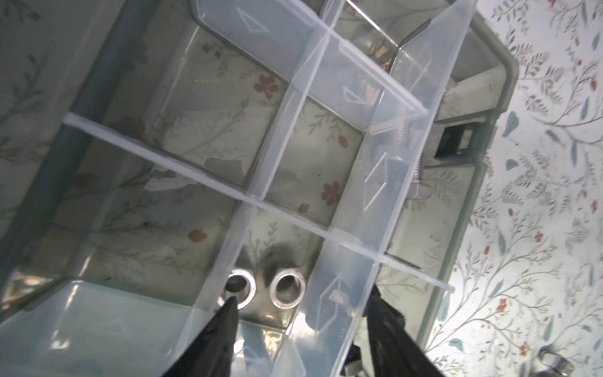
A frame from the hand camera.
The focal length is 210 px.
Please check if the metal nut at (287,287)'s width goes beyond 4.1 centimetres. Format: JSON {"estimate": false}
